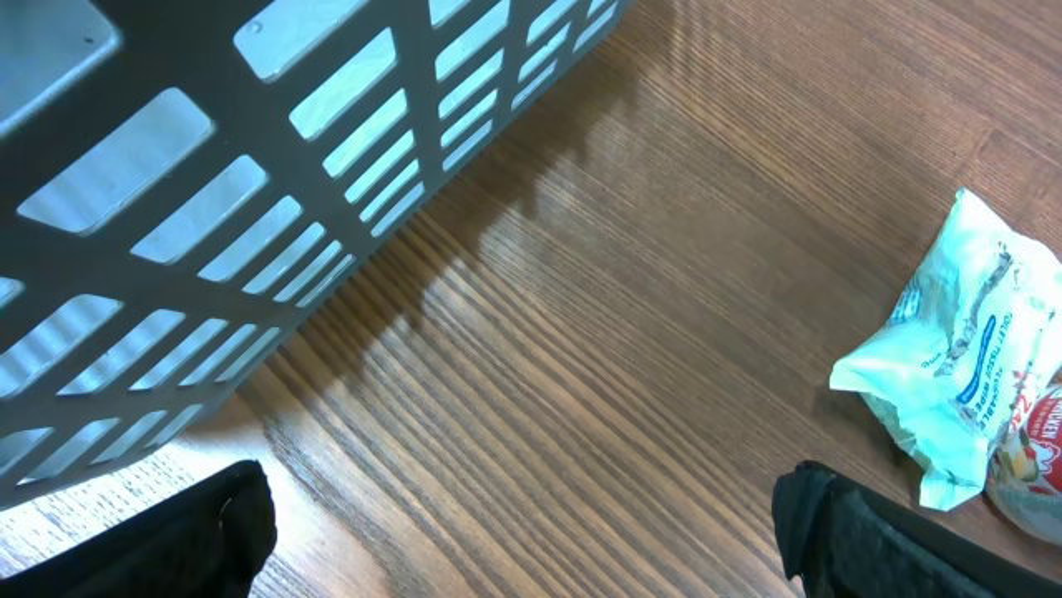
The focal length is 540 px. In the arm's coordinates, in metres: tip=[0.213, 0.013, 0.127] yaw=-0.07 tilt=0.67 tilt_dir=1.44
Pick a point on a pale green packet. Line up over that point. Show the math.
Pale green packet: at (971, 356)
Going straight down, the gripper lands at: (513, 447)
Error right in the image ≈ 0.184 m
Error up in the image ≈ 0.039 m
Image right, in the arm's axes = (cos(yaw), sin(yaw)) = (cos(-0.07), sin(-0.07)) = (0.998, -0.070)
Image up, in the arm's axes = (-sin(yaw), cos(yaw)) = (0.070, 0.998)
Move = error right * image right + error up * image up = 0.184 * (0.998, -0.070) + 0.039 * (0.070, 0.998) = (0.186, 0.026) m
New position = tip + move = (0.213, 0.013) + (0.186, 0.026) = (0.399, 0.039) m
Distance to move = sqrt(0.186^2 + 0.026^2) = 0.188 m
Lined up to begin with (within 0.02 m)? 0.188 >= 0.02, so no
